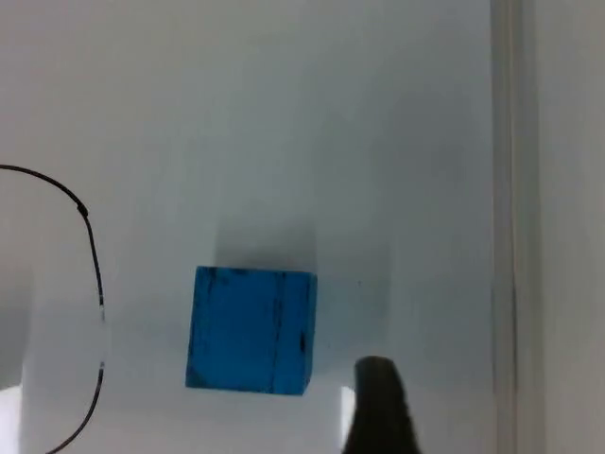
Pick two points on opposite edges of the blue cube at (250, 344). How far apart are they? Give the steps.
True size ~ 4.8 cm
Edge pixels: (247, 390), (256, 271)
Apparent size = sqrt((256 - 247)**2 + (390 - 271)**2) = 119 px
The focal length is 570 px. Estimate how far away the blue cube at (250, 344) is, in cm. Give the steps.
Distance = focal length * true size / apparent size = 570 * 4.8 / 119 = 23.0 cm
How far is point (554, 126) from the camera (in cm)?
28.9
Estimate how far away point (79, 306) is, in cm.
29.4
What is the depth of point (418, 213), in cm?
28.4
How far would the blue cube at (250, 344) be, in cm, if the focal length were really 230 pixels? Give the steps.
Distance = focal length * true size / apparent size = 230 * 4.8 / 119 = 9.3 cm
